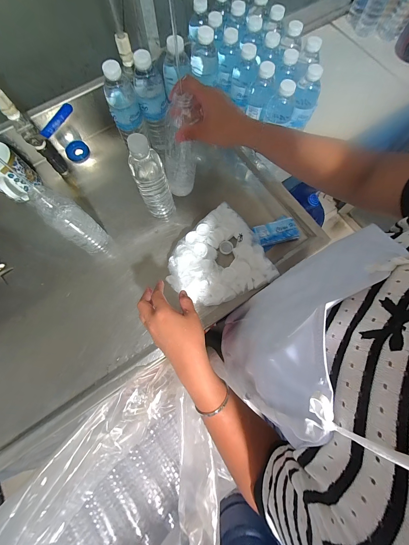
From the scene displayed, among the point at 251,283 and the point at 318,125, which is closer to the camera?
the point at 251,283

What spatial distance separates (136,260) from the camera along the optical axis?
0.526 m

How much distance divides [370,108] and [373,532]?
3.972 feet

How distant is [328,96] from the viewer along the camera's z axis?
870mm

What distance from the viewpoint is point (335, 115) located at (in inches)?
36.41

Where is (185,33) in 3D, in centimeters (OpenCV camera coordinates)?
(-4.9, -61.2, 57.0)

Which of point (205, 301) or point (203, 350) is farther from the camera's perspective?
point (205, 301)

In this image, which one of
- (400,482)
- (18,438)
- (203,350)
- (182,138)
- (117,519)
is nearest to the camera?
(400,482)

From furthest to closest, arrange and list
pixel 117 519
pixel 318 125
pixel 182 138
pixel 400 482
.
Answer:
pixel 318 125, pixel 117 519, pixel 182 138, pixel 400 482

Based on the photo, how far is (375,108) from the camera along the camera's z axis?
0.864 meters

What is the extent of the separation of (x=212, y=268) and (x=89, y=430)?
14.85 inches

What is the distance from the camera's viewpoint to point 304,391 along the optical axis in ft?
0.654

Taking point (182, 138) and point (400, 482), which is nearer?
point (400, 482)

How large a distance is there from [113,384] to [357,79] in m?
1.211

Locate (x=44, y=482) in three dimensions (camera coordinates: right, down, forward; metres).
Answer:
(-0.258, 0.338, 0.359)

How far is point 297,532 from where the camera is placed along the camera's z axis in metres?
0.191

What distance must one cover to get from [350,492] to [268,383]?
4.15 inches

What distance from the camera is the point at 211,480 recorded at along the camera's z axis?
12.51 inches

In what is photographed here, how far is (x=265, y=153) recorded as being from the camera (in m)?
0.377

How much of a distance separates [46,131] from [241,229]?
0.443 m

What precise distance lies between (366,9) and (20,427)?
1.465 metres

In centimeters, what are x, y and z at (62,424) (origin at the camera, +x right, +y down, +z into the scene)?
(-27.6, 29.5, 43.3)

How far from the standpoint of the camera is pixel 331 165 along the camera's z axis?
357 mm
